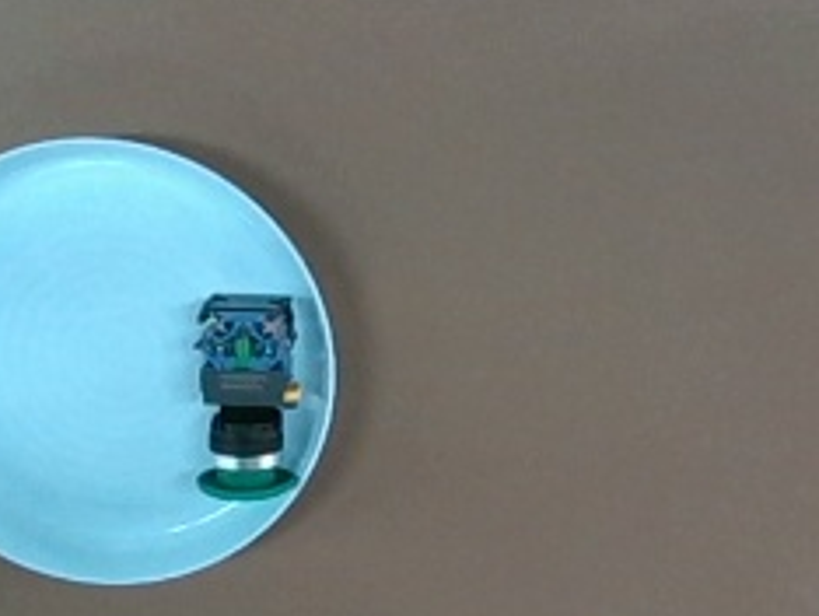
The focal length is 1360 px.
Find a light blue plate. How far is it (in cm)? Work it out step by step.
Location: (40, 299)
Edge pixels: (103, 141), (103, 582)
Apparent span = 582 − 141 = 441 px
Actual span ≈ 18.1 cm
Depth = focal length × actual span ÷ apparent span = 1360 × 18.1 ÷ 441 = 55.8 cm
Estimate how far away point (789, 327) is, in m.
0.55
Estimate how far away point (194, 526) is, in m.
0.56
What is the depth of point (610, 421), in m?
0.56
